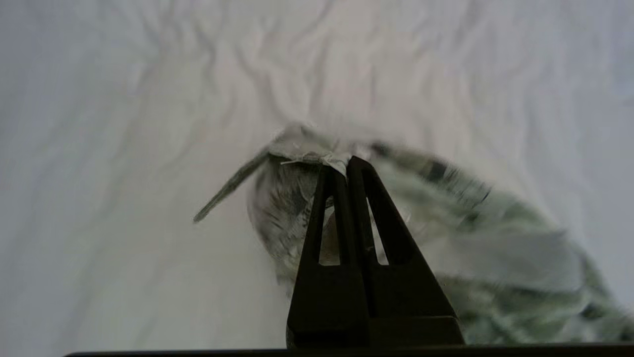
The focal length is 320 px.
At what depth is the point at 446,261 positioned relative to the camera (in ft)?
0.825

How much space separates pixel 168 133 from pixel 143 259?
0.415ft

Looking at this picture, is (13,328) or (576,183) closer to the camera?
(13,328)

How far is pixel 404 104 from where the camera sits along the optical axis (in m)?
0.370

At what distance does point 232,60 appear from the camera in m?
0.360

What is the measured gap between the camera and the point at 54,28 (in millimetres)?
342

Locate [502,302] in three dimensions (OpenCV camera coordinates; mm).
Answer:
(141, 92, 239)

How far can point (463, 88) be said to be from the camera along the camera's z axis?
1.265ft

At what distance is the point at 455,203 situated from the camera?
0.948ft

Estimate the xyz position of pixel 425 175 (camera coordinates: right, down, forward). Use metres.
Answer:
(0.097, -0.005, 0.287)

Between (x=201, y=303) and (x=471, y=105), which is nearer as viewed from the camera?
(x=201, y=303)

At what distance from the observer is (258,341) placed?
11.02 inches

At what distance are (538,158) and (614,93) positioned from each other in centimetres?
14.8

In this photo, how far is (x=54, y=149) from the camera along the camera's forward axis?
306mm

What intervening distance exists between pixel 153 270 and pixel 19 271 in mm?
112

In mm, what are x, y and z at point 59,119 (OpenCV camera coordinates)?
(-258, -61, 315)

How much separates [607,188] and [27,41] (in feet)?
2.139

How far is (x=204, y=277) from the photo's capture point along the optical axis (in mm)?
291

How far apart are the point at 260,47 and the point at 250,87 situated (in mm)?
54

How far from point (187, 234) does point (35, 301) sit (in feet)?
0.440

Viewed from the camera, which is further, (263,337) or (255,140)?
(255,140)
